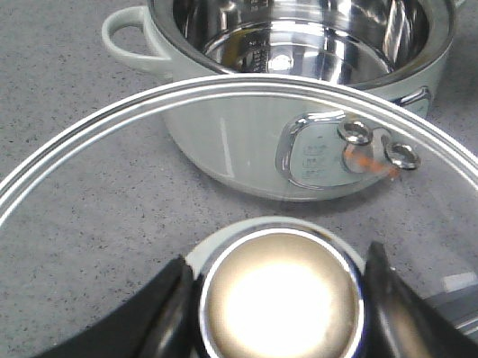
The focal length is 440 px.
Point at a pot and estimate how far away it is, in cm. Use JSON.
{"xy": [384, 49], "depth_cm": 43.2}
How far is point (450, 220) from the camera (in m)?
0.390
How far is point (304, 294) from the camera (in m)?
0.107
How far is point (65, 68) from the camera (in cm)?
48.1
